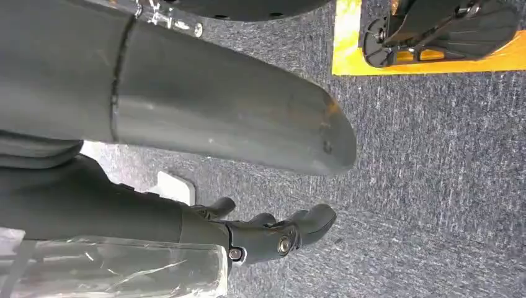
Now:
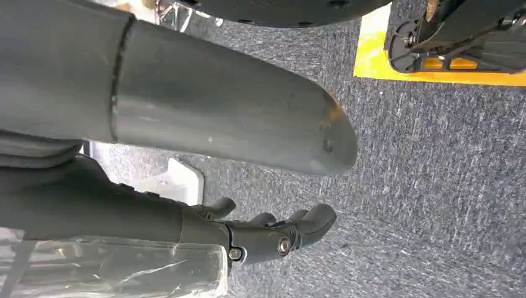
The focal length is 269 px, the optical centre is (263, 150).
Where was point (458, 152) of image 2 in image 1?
[436, 138]
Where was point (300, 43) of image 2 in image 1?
[279, 47]
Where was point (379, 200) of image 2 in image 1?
[368, 191]
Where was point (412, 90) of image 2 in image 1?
[388, 83]
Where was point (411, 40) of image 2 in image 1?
[382, 36]
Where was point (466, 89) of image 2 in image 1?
[437, 78]
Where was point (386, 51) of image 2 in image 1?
[361, 48]
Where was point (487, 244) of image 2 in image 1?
[471, 223]
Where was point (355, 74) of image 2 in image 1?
[334, 72]
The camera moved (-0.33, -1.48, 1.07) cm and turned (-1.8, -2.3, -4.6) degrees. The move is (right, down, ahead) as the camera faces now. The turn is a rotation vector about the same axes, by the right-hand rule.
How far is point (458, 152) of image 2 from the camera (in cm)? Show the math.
Same point in image 1: (436, 138)
Lens distortion: small
Without the rotation = (436, 138) rotated by (1.8, 2.3, 4.6) degrees = (453, 144)
Disparity in y = 144 − 152 = -8 px, too small to triangulate
Estimated depth ≈ 47.5 cm
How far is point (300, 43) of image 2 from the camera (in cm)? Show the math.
Same point in image 1: (279, 47)
Lens distortion: small
Without the rotation = (279, 47) rotated by (1.8, 2.3, 4.6) degrees = (299, 39)
Disparity in y = 39 − 43 = -4 px, too small to triangulate
Estimated depth ≈ 69.2 cm
